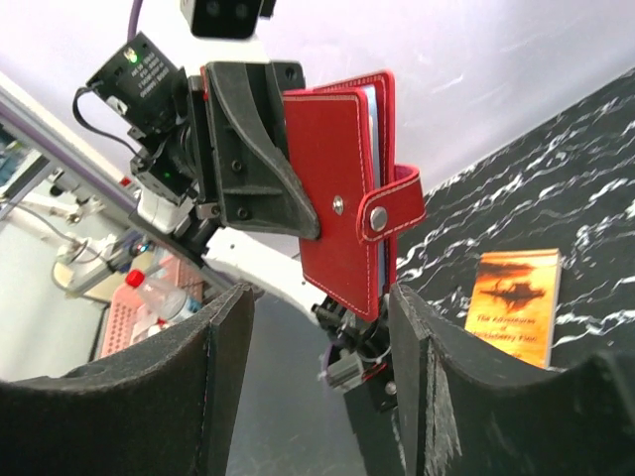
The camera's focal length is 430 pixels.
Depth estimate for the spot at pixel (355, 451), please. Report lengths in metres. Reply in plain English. The spot at pixel (355, 451) sits 0.567 metres from the camera.
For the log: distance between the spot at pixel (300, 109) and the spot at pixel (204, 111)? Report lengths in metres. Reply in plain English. The estimated distance from the spot at pixel (204, 111) to the spot at pixel (300, 109) is 0.087 metres.
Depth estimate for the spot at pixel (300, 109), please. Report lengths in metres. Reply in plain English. The spot at pixel (300, 109) sits 0.216 metres from the camera.
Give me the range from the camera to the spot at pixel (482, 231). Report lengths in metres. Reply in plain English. Looking through the camera, the spot at pixel (482, 231) is about 0.675 metres away.
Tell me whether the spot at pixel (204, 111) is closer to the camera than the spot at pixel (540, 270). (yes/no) Yes
